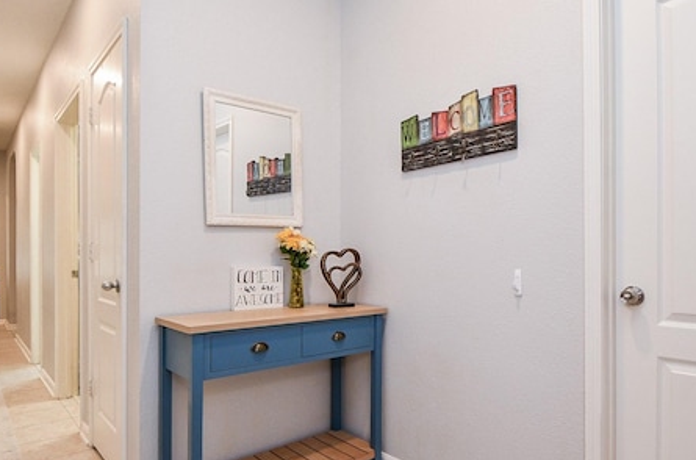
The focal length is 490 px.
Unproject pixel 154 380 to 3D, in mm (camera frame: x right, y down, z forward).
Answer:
(-816, 637, 2011)

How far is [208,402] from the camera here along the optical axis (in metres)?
2.17

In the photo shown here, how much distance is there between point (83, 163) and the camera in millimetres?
2830

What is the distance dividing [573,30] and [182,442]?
7.33ft

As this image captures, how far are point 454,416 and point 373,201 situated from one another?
1106mm

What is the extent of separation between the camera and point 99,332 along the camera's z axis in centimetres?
254

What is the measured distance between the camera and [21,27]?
3.69 metres

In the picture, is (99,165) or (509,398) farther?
(99,165)

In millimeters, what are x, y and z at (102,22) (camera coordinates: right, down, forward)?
(-1268, -1062, 2622)

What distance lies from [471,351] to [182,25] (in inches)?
73.0

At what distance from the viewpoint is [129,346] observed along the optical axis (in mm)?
2094

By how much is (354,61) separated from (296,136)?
0.53 meters

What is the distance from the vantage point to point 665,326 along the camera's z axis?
1533mm

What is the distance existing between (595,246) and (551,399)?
0.57 meters

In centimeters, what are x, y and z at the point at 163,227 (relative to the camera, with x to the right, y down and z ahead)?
(-78, -1, 207)

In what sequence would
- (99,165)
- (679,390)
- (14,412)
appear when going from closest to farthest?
(679,390) → (99,165) → (14,412)

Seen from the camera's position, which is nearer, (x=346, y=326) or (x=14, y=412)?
(x=346, y=326)

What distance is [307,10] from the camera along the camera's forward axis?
263cm

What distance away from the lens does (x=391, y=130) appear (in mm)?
2409

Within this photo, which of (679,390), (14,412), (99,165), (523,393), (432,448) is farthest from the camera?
(14,412)

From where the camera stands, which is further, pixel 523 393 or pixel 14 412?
pixel 14 412

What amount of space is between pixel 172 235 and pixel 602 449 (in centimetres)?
183

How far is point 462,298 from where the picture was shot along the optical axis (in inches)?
80.2
